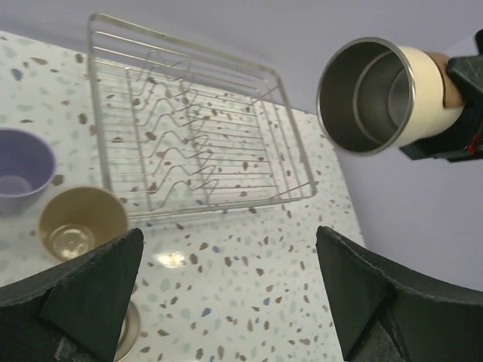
How far forward must the end effector still travel before its fingertips draw level with the beige cup at (x=83, y=218) (centimetres)? Answer: 14.1cm
Which direction, left or right, aligns the end effector with the lavender cup at (x=27, y=158)? Answer: Left
What's the horizontal offset of the beige cup at (x=83, y=218) from the tool tip in this view (centimetres)? Answer: Left 20.3cm
Tell me how much farther the gripper must advance to line up with the lavender cup at (x=27, y=158). (Unit: centimetres) Answer: 17.6cm
